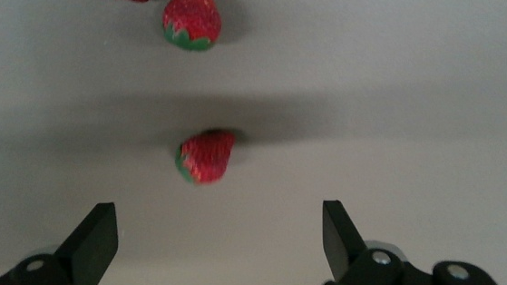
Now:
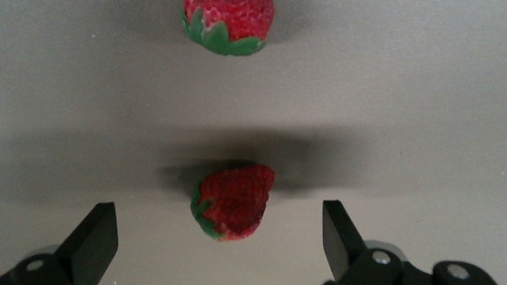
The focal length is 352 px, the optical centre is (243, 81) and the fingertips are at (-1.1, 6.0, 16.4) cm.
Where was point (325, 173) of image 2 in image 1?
[287, 128]
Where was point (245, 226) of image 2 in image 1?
[213, 174]
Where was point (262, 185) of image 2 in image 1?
[225, 143]
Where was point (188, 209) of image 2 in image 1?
[171, 160]
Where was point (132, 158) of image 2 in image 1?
[130, 125]
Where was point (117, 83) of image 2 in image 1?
[120, 73]
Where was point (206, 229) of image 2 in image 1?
[184, 174]
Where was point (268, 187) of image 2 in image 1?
[229, 147]
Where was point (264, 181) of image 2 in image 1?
[226, 141]
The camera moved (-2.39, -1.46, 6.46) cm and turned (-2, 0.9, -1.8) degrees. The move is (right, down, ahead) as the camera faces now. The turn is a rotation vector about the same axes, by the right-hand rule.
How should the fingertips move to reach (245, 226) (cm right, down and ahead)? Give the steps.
Same point in image 1: (213, 174)
Lens distortion: small
Corrected for the turn = (213, 174) rotated by (2, -0.9, 1.8) degrees = (205, 160)
Shift in y = 160 - 226 = -66 px
Pixels from centre = 160 - 81 = 79 px
Depth = (focal length * move down - pixels from centre * move ahead) / shift = (352 * (-1.46) - 79 * 6.46) / (-66) = (-513.92 - 510.34) / (-66) = -1024.26 / (-66) = 15.5 cm
Right of the camera = (x - centre x) * depth / focal length = (245 - 243) * 15.5 / 352 = 0.1 cm
Down from the camera = (y - centre y) * depth / focal length = (226 - 81) * 15.5 / 352 = 6.4 cm
From the fingertips = (right, down, depth) - fingertips = (0.1, 6.4, 15.5) - (-1.1, 6.0, 16.4) = (1.2, 0.4, -0.9) cm
Between the fingers? yes
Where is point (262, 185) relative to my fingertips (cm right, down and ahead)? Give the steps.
Same point in image 1: (225, 143)
Lens distortion: small
Corrected for the turn = (225, 143) rotated by (2, -0.9, 1.8) degrees = (218, 130)
Shift in y = 130 - 185 = -55 px
Pixels from centre = 130 - 81 = 49 px
Depth = (focal length * move down - pixels from centre * move ahead) / shift = (352 * (-1.46) - 49 * 6.46) / (-55) = (-513.92 - 316.54) / (-55) = -830.46 / (-55) = 15.1 cm
Right of the camera = (x - centre x) * depth / focal length = (262 - 243) * 15.1 / 352 = 0.8 cm
Down from the camera = (y - centre y) * depth / focal length = (185 - 81) * 15.1 / 352 = 4.5 cm
From the fingertips = (right, down, depth) - fingertips = (0.8, 4.5, 15.1) - (-1.1, 6.0, 16.4) = (1.9, -1.5, -1.3) cm
Between the fingers? maybe
